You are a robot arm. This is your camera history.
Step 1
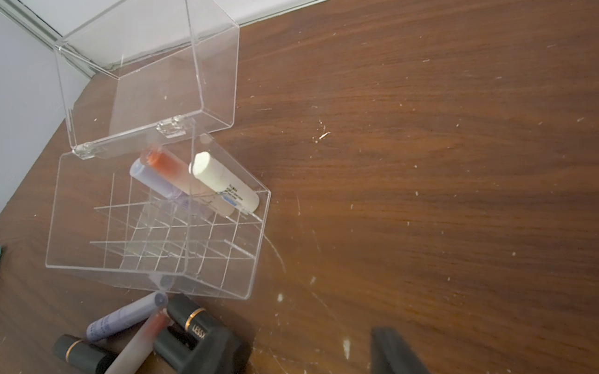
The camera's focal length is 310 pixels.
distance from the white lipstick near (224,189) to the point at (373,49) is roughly 19.7cm
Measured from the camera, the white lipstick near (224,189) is 25.1cm away.
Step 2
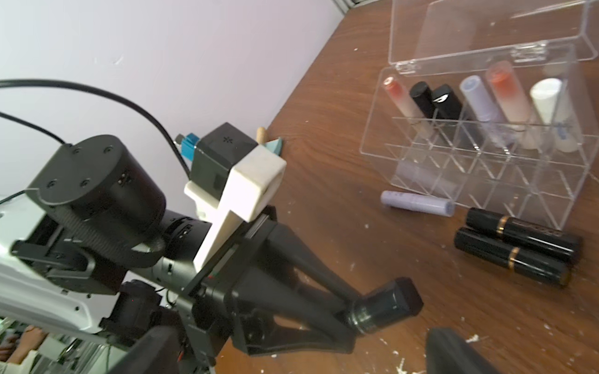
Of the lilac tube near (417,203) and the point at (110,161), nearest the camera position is the point at (110,161).
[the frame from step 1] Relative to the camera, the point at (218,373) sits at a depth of 8.0cm.
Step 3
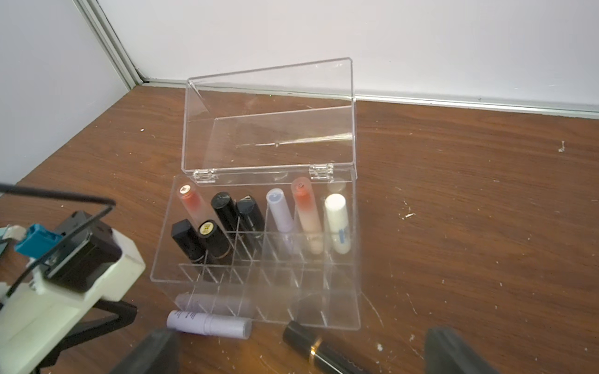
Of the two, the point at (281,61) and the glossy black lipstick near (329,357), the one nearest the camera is the glossy black lipstick near (329,357).
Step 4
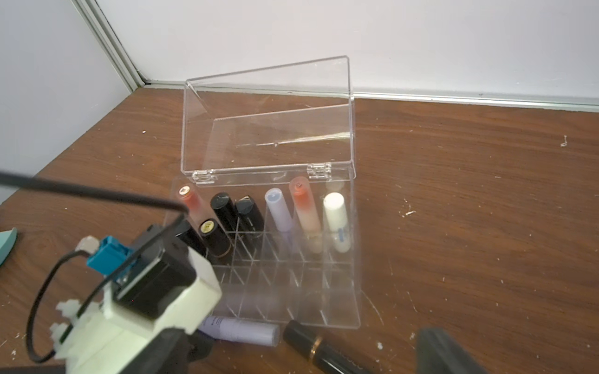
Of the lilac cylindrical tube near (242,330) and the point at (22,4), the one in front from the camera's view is the lilac cylindrical tube near (242,330).
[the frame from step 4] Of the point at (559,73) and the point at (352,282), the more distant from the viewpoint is the point at (559,73).
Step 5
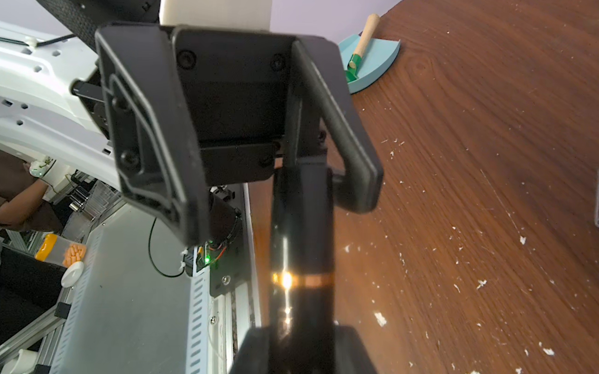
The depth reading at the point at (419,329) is 29.6cm.
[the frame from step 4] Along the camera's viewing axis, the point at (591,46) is 36.6cm out.
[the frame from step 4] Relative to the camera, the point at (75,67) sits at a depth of 63.9cm.
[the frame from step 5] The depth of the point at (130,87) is 9.7cm.
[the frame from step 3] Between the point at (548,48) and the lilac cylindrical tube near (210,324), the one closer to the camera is the lilac cylindrical tube near (210,324).
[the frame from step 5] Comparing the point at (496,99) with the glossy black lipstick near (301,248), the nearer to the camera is the glossy black lipstick near (301,248).
